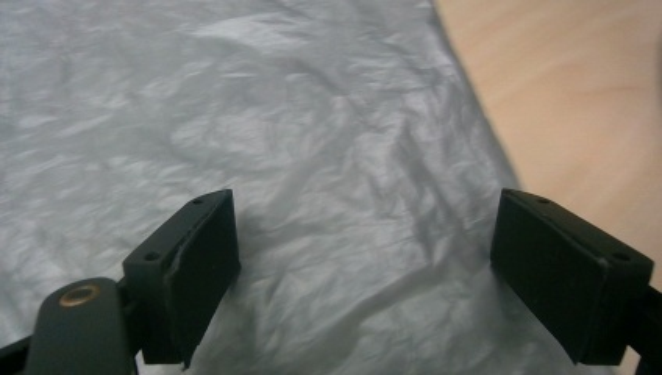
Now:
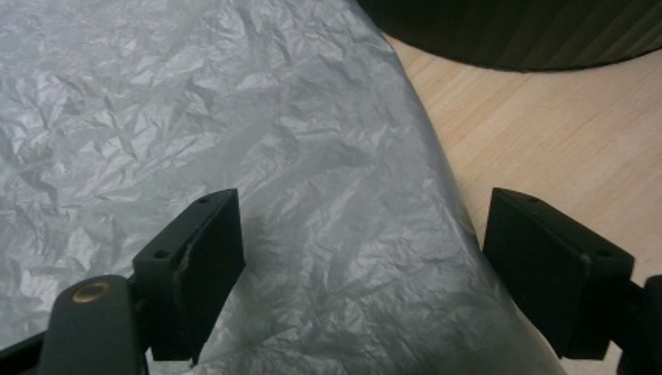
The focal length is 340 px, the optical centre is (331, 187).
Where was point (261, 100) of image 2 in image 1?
[295, 275]
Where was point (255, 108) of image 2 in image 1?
[287, 287]
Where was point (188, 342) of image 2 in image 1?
on the gripper
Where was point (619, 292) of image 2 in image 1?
on the gripper
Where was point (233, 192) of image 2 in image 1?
on the gripper
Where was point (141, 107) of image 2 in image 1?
hidden
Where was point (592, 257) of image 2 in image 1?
on the gripper
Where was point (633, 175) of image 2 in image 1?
out of view
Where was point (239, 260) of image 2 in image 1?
on the gripper
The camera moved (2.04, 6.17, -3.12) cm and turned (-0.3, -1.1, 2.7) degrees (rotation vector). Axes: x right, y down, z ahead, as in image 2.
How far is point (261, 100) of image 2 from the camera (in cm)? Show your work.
Match in image 1: (295, 275)
Lens distortion: small
Corrected for the turn = (295, 275) rotated by (0.3, 1.1, -2.7) degrees = (306, 274)
Parallax in y = 274 − 100 = 174 px
Pixels from centre = 274 − 187 = 87 px
Depth = (focal length × move down − pixels from centre × move ahead) / parallax = (340 × 6.17 − 87 × (-3.12)) / 174 = (2097.8 − (-271.44)) / 174 = 2369.24 / 174 = 13.6 cm
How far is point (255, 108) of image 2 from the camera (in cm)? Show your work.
Match in image 1: (287, 287)
Lens distortion: small
Corrected for the turn = (287, 287) rotated by (0.3, 1.1, -2.7) degrees = (298, 287)
Parallax in y = 287 − 108 = 179 px
Pixels from centre = 287 − 187 = 100 px
Depth = (focal length × move down − pixels from centre × move ahead) / parallax = (340 × 6.17 − 100 × (-3.12)) / 179 = (2097.8 − (-312)) / 179 = 2409.8 / 179 = 13.5 cm
